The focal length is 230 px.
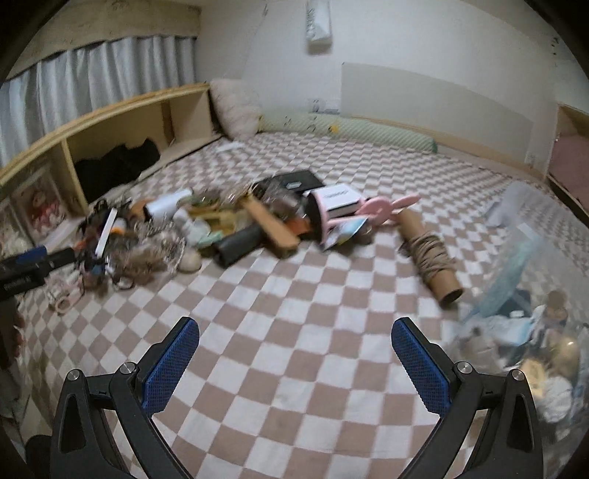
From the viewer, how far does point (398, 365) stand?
0.742 feet

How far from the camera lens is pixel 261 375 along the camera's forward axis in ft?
0.746

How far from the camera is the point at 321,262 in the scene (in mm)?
377

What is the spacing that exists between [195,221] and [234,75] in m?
1.143

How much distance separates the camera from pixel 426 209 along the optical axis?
49.7 centimetres

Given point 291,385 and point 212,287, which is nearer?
point 291,385

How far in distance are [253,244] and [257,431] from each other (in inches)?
11.90

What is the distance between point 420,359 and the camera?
2.97 inches

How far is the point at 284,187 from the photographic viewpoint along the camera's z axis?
0.458 metres

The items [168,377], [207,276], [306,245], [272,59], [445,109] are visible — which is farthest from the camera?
[272,59]

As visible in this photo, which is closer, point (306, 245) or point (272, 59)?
point (306, 245)

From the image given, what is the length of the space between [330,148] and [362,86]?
1.458 feet

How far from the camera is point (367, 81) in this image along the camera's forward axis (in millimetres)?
852

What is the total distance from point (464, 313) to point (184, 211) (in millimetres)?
508

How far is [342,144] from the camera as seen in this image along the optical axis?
895mm

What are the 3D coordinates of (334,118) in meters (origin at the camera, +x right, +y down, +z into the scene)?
(0.189, -0.676, 0.980)

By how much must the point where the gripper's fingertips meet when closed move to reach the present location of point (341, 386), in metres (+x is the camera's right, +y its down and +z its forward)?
(0.048, 0.107, 0.084)

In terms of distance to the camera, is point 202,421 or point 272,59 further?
point 272,59

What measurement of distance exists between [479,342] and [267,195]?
16.30 inches

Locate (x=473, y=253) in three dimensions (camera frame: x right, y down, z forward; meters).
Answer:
(0.373, 0.000, 0.375)

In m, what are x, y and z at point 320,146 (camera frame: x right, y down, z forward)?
(0.101, -0.451, 0.880)

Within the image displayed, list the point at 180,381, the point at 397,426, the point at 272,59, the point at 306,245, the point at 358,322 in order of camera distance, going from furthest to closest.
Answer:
the point at 272,59, the point at 306,245, the point at 358,322, the point at 180,381, the point at 397,426

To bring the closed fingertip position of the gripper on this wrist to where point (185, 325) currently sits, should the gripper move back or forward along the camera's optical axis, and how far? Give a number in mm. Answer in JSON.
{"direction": "back", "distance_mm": 35}

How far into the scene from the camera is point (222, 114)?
85.7 cm

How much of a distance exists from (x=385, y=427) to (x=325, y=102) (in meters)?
1.269

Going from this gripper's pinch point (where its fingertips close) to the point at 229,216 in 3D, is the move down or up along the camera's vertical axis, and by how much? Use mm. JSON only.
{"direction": "up", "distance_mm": 106}

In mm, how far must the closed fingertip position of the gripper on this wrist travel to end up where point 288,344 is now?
150
